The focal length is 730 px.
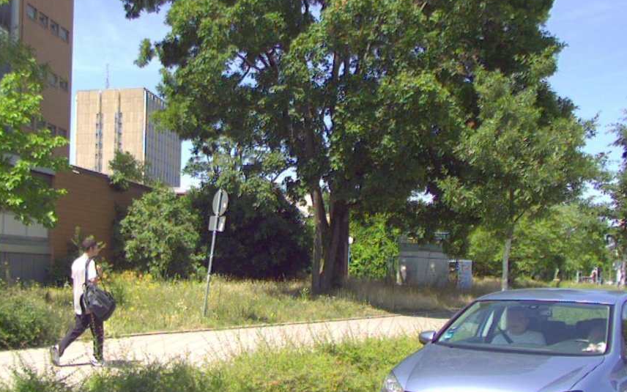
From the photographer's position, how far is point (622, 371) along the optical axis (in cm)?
584

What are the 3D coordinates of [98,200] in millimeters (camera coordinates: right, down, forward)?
(-8977, 111, 29694)

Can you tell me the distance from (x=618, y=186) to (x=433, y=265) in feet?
57.3

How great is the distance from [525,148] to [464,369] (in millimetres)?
7850

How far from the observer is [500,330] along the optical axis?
805 cm

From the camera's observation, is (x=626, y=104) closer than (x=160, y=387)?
No

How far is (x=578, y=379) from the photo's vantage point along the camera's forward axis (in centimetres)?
535

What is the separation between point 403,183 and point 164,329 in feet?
37.5

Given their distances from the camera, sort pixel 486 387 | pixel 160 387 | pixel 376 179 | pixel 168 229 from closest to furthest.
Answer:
pixel 486 387, pixel 160 387, pixel 376 179, pixel 168 229

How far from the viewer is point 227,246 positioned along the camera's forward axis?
35.4m

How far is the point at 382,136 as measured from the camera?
21985 millimetres

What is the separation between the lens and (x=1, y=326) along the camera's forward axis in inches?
415

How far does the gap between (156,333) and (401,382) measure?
8.30m

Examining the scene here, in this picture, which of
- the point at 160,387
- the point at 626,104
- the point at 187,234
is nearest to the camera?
the point at 160,387

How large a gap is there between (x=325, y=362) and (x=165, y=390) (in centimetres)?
234

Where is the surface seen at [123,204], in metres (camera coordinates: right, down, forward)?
(-8.43, 0.27, 31.68)

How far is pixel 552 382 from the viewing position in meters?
5.44

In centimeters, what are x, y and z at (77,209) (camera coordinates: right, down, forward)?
(-932, 41, 2786)

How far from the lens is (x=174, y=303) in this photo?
16625 mm

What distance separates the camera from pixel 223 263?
35.8 metres

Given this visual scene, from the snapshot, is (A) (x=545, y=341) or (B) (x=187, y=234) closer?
(A) (x=545, y=341)

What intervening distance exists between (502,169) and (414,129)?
1055cm
